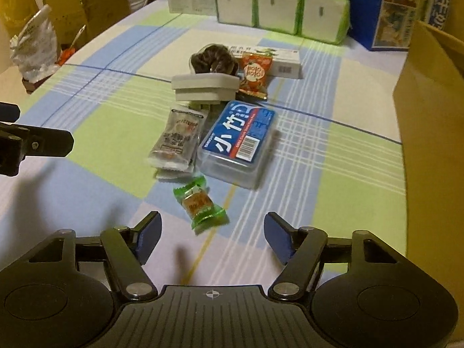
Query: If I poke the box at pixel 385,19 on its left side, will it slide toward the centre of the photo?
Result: no
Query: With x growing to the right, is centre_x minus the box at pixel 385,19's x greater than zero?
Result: no
